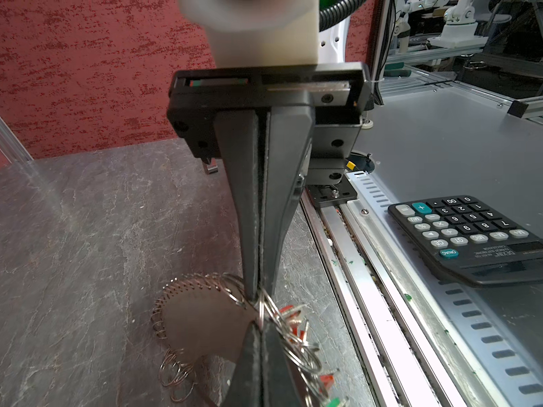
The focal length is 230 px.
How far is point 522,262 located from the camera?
230 mm

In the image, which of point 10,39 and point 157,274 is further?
point 10,39

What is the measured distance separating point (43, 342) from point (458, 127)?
0.758 meters

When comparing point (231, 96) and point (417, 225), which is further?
point (417, 225)

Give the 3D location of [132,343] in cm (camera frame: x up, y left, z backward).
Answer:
(-13.4, 14.3, -23.0)

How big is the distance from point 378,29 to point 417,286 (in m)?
0.599

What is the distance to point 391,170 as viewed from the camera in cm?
41.2

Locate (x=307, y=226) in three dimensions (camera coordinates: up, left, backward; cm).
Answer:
(-3.1, -5.1, -33.3)

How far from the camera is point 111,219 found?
0.377 meters

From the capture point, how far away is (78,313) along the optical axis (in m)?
0.257

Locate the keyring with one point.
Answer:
(266,309)

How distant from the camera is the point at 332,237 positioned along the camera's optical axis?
31.8 centimetres

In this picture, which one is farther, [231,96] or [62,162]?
[62,162]

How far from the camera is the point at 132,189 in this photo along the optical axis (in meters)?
0.440

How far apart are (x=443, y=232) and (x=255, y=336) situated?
0.902 ft

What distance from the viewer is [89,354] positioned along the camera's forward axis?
0.735 ft

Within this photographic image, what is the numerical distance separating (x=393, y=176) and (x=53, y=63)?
31.01 inches

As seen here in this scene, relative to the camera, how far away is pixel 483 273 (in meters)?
0.221
